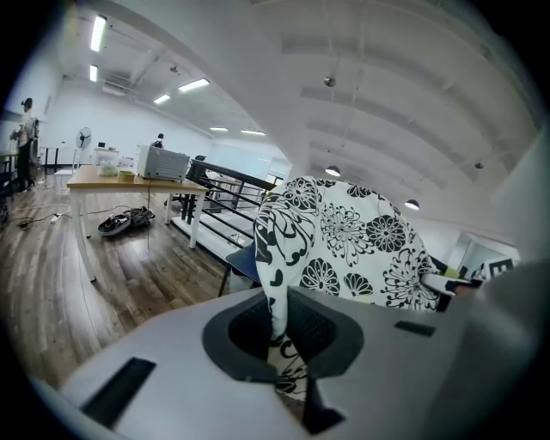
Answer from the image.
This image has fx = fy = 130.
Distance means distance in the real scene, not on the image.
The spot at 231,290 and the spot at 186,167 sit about 1320 millimetres from each other.
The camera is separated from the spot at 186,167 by 1130 millimetres.
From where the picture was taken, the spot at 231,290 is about 1095 millimetres away.
